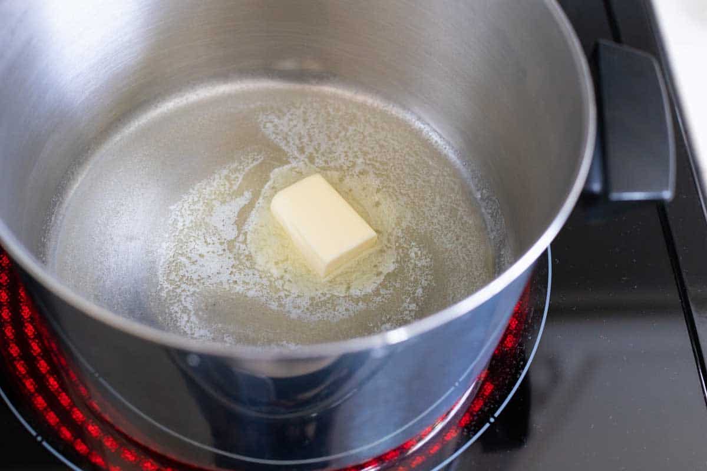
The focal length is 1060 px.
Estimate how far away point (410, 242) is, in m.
0.472
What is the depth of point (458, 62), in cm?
49.4
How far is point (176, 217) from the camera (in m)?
0.476
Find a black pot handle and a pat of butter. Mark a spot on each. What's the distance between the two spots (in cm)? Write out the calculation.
Black pot handle: pixel (630, 128), depth: about 40.9 cm
Pat of butter: pixel (322, 225), depth: about 45.4 cm
Difference in the image plane: about 12.6 cm
Depth difference = 45.4 - 40.9 = 4.5 cm
Distance = sqrt(difference in the image plane^2 + depth difference^2) = sqrt(12.6^2 + 4.5^2) = 13.4 cm
